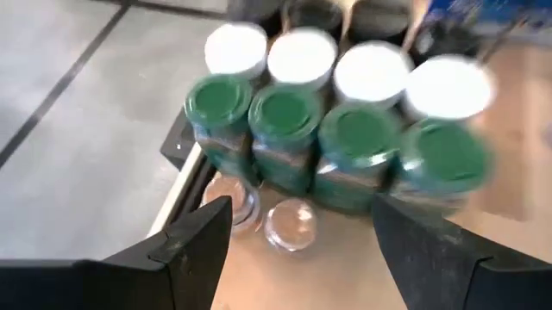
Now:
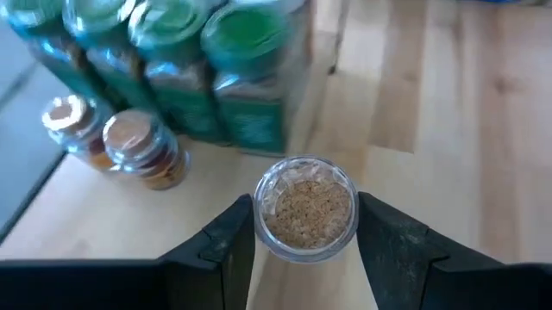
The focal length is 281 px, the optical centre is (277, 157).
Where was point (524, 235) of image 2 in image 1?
out of view
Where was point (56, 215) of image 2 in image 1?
hidden
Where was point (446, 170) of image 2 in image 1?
out of view
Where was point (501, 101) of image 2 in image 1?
out of view
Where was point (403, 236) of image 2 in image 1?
on the gripper
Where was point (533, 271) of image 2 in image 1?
on the gripper
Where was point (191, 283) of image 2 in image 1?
on the gripper
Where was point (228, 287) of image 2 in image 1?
on the gripper
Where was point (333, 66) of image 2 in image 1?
hidden
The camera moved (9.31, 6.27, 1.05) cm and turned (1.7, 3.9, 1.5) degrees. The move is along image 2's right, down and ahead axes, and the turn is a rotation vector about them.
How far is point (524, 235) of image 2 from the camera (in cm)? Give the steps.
Same point in image 1: out of view, so can't triangulate
Depth by eye ≈ 22.7 cm
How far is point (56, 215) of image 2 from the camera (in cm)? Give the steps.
Same point in image 1: hidden, so can't triangulate
Depth by eye ≈ 21.6 cm
